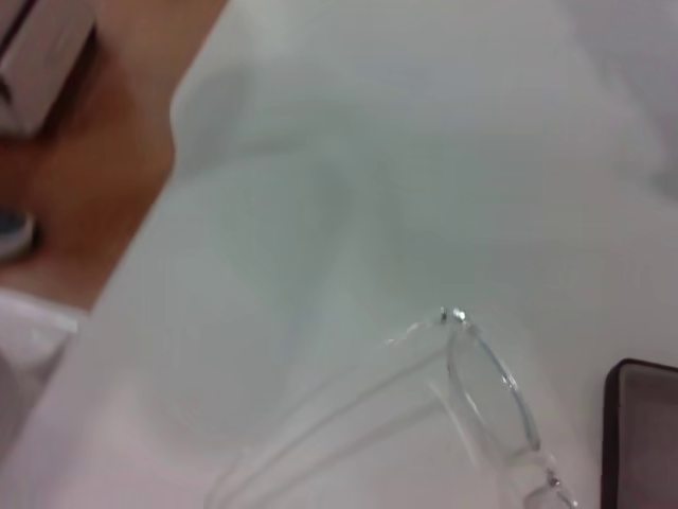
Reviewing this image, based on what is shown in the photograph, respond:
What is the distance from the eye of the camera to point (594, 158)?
0.402 meters

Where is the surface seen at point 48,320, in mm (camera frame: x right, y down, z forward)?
(-151, 33, 328)

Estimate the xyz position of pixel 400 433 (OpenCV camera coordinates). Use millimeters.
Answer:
(26, 85, 311)

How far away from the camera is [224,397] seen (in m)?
0.316

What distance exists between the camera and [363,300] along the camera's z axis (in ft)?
1.133

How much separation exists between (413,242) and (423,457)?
12.0 centimetres

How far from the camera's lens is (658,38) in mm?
455

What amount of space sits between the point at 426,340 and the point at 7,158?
77.7cm

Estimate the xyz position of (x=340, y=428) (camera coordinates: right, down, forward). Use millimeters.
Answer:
(-3, 84, 311)

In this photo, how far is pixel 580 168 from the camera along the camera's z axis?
1.306 feet

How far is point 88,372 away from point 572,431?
0.240m

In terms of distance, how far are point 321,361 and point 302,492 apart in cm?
6.3

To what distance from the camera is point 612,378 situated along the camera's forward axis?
1.054 feet

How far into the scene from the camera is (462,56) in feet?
1.432

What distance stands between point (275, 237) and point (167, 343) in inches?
3.27

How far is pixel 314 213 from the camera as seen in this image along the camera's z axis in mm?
373

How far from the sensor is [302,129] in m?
0.400

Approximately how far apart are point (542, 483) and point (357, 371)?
0.101 metres
